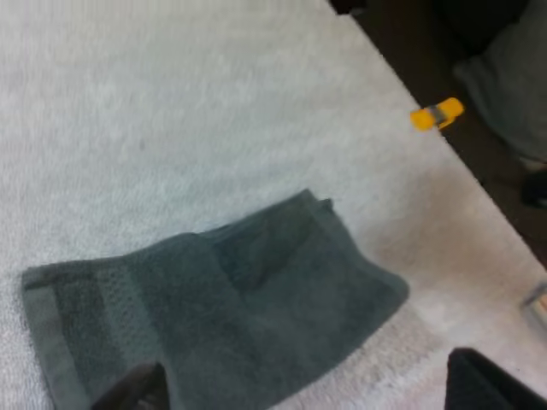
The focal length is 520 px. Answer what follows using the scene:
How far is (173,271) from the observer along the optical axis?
361 mm

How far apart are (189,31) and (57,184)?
0.829ft

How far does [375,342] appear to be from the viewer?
1.354 ft

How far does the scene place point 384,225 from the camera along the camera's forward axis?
50.4cm

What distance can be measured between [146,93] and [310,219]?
18.1 centimetres

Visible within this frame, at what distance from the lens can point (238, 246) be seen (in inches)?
15.67

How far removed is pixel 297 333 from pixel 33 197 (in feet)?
0.667

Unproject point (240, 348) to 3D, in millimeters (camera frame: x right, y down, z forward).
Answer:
(-30, 90, 350)

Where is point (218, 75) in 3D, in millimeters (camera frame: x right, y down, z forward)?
(-67, -138, 521)

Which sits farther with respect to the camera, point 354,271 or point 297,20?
point 297,20

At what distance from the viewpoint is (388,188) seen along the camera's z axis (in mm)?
544

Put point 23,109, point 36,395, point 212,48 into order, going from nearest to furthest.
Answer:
point 36,395
point 23,109
point 212,48

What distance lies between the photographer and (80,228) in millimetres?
349

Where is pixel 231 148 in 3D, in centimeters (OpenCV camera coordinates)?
(-4.9, -5.9, 46.7)

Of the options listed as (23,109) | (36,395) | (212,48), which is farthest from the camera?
(212,48)

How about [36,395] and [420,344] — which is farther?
[420,344]

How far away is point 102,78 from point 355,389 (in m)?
0.324

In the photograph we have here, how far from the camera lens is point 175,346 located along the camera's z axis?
0.330 m

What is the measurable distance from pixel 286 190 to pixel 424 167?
21.0 cm

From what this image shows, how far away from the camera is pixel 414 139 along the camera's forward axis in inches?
24.75

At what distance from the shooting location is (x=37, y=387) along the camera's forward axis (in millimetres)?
282

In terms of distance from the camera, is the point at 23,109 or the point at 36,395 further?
the point at 23,109

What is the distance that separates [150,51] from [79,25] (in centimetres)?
6.4
